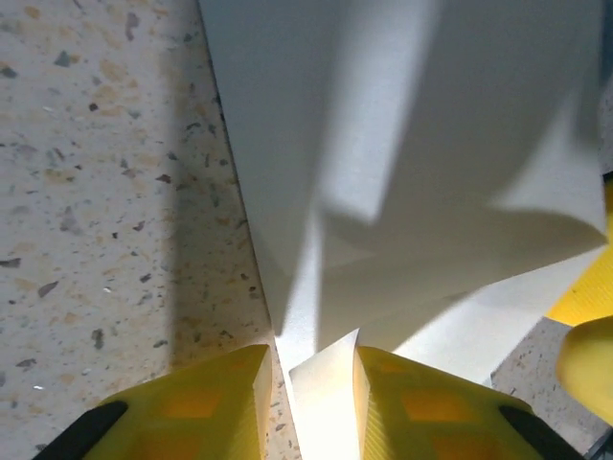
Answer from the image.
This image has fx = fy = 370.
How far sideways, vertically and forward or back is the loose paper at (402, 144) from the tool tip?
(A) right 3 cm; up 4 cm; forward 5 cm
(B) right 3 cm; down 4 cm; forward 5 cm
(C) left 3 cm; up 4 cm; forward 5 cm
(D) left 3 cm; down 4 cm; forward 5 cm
(A) right 3 cm; up 4 cm; forward 5 cm
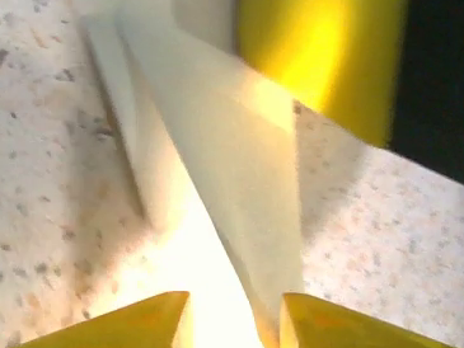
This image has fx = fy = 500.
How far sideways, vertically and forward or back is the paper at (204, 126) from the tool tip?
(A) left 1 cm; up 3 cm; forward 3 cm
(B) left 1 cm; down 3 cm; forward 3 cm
(A) left 1 cm; up 3 cm; forward 3 cm
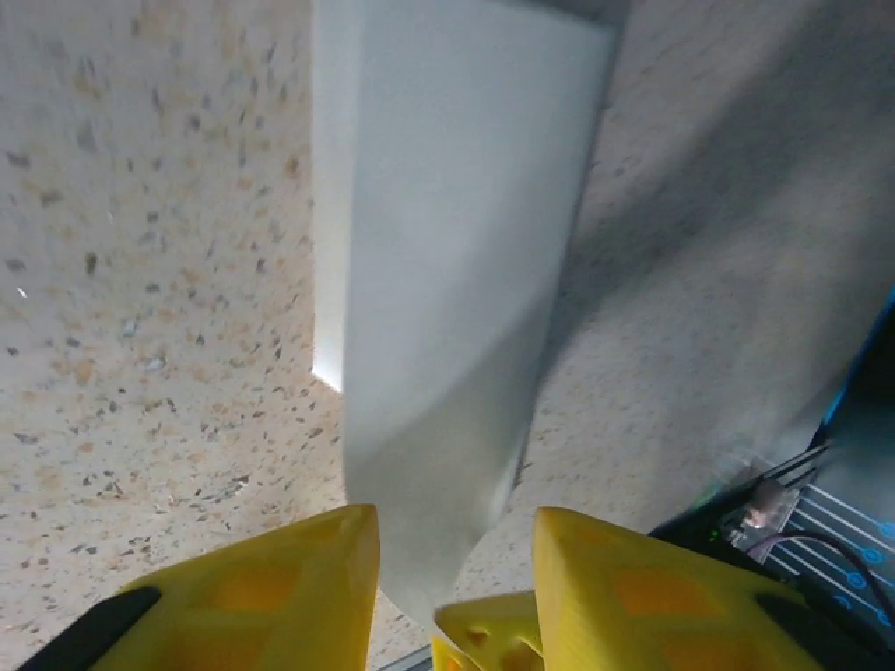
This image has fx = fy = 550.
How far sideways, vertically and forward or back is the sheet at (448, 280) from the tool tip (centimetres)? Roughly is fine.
Left 0 cm; up 1 cm; forward 9 cm
